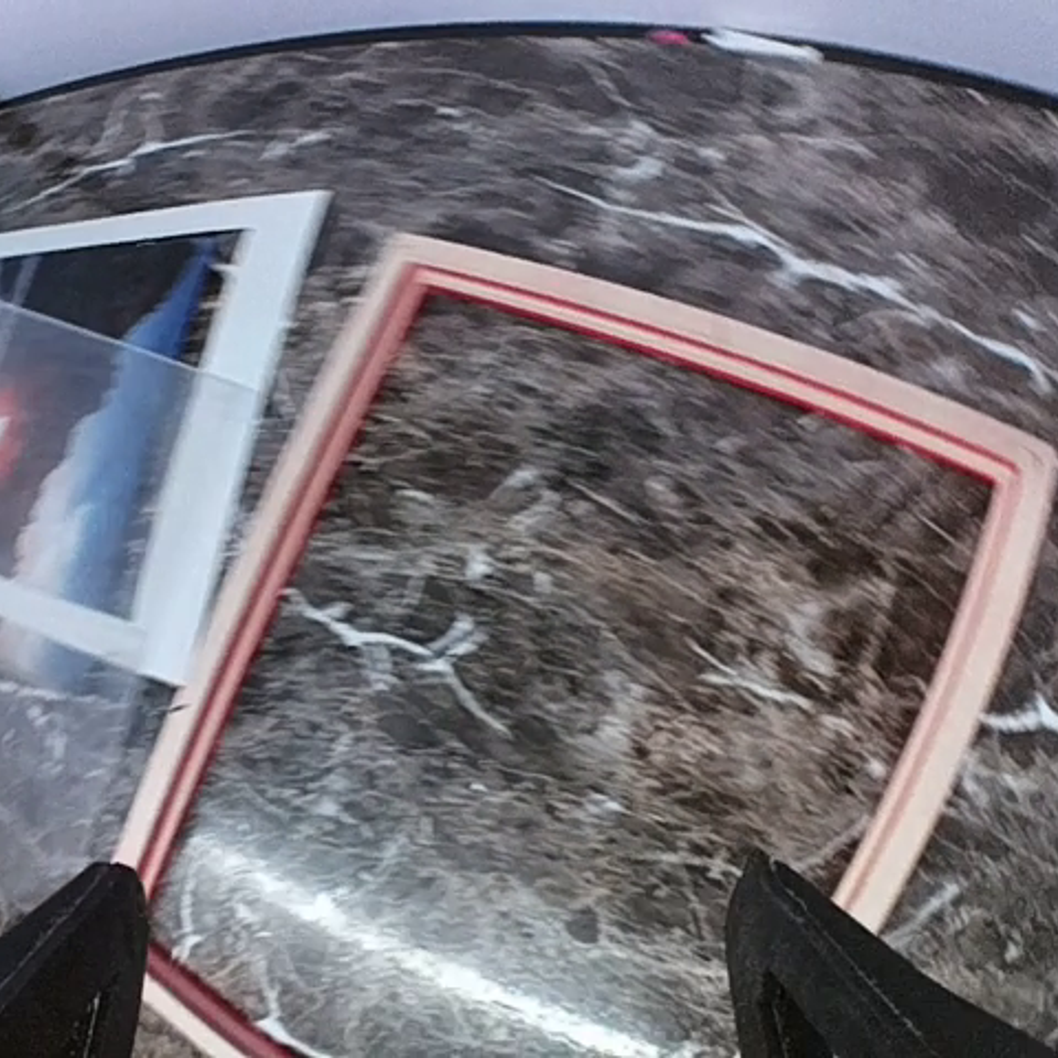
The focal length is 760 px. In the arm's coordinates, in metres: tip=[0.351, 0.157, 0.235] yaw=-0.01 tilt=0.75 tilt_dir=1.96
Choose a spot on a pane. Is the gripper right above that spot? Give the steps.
Pane: pixel (609, 633)
Going straight down, the gripper lands at: (623, 771)
Error right in the image: about -0.005 m
Error up in the image: about 0.059 m
Image right, in the arm's axes = (cos(yaw), sin(yaw)) = (cos(-0.01), sin(-0.01)) = (1.000, -0.010)
Image up, in the arm's axes = (-sin(yaw), cos(yaw)) = (0.010, 1.000)
Move = error right * image right + error up * image up = -0.005 * (1.000, -0.010) + 0.059 * (0.010, 1.000) = (-0.004, 0.059) m
New position = tip + move = (0.351, 0.157) + (-0.004, 0.059) = (0.347, 0.216) m
Distance to move = sqrt((-0.004)^2 + 0.059^2) = 0.059 m
Lined up (within 0.02 m)? 0.059 >= 0.02, so no
